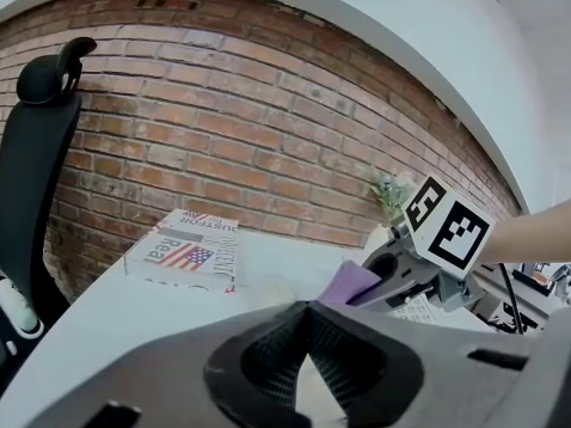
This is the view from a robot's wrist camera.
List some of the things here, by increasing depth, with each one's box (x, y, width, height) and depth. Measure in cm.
- white cardboard box: [124, 209, 115, 82]; 27.3 cm
- green potted plant: [364, 172, 53, 84]; 54.6 cm

